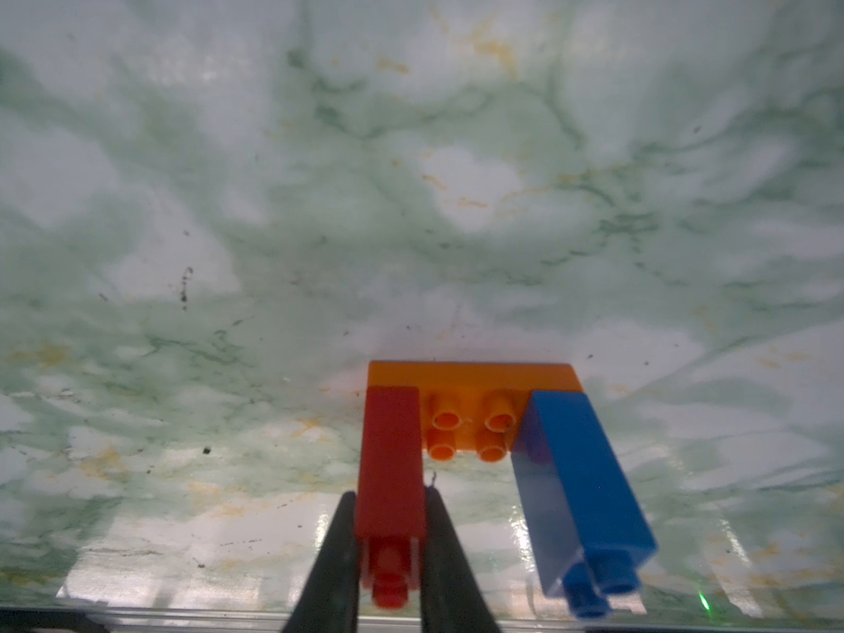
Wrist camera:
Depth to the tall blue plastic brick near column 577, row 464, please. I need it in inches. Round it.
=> 3 in
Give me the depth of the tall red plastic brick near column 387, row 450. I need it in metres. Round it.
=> 0.09 m
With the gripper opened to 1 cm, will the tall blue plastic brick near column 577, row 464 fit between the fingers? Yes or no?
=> No
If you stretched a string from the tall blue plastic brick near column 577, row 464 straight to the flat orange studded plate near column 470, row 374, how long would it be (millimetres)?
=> 33 mm
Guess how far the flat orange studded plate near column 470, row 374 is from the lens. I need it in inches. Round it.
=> 4 in
